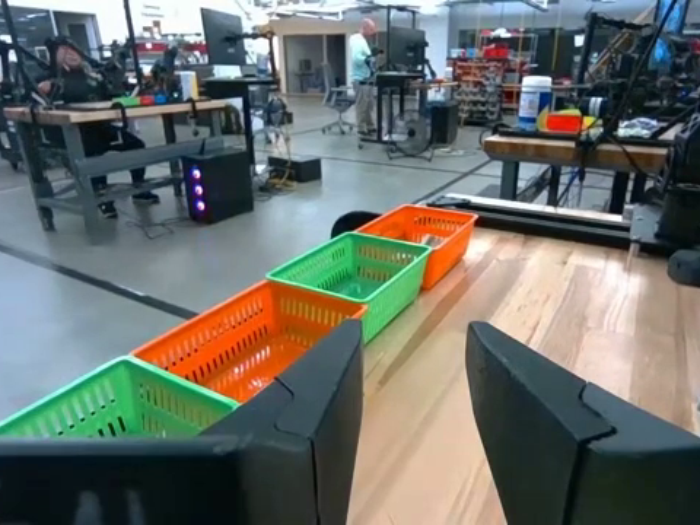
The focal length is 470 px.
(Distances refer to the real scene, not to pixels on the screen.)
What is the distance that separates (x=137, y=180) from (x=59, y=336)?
1.86 m

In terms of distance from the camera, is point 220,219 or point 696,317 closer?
point 696,317

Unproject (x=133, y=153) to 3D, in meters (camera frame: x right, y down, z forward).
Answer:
(-1.426, -0.718, 3.210)

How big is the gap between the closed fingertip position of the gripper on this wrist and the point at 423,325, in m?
0.37

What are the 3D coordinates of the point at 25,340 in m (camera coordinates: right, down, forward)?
(-1.369, 0.331, 2.066)

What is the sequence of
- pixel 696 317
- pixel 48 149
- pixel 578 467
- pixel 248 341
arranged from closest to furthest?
pixel 578 467 → pixel 248 341 → pixel 696 317 → pixel 48 149

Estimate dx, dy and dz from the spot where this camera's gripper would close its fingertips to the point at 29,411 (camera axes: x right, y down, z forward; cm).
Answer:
(-20.3, 6.7, 17.5)

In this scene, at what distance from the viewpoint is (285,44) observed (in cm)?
561.8

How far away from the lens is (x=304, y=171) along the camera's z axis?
4510 mm

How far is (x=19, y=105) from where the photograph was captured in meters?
3.16

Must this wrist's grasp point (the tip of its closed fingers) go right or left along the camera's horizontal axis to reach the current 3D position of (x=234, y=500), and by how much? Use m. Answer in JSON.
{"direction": "left", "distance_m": 0.026}

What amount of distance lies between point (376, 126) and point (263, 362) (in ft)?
17.88

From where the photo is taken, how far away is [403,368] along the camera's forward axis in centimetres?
40.8

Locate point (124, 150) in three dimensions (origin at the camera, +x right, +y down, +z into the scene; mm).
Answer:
(-1492, -741, 3229)

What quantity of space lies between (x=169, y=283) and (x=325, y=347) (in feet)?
8.68

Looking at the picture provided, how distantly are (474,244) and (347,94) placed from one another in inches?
215.03

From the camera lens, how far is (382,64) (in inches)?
206.21

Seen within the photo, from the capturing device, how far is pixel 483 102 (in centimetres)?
546.7

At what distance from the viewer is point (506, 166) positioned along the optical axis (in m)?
1.70

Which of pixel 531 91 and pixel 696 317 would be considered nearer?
pixel 696 317

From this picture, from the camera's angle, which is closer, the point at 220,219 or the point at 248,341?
the point at 248,341

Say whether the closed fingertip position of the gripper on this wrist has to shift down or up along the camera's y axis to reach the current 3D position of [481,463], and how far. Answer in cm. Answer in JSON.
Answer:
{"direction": "down", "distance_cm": 11.2}

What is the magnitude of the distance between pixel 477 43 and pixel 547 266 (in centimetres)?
534.4

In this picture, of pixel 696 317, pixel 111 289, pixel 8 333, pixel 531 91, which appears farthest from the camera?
pixel 111 289

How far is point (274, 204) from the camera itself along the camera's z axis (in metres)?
3.89

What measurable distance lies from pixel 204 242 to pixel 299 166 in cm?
162.0

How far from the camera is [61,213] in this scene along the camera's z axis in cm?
376.2
